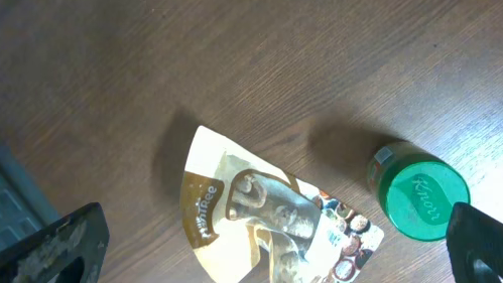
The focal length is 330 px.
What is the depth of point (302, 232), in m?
0.31
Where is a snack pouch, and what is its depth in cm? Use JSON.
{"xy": [250, 207], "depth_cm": 31.2}
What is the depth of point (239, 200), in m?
0.31
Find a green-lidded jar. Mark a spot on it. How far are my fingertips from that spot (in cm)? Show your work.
Where the fingertips would meet: at (279, 220), depth ≈ 9.5 cm
Green-lidded jar: at (418, 186), depth ≈ 25.5 cm
Ahead = object depth − fingertip depth = 25.5 − 9.5 = 16.0 cm
Right of the fingertips ≈ 10.8 cm
Down from the fingertips ≈ 3.3 cm
Straight-line distance = √(ahead² + right² + down²) = √(16.0² + 10.8² + 3.3²) = 19.6 cm
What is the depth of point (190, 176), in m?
0.31
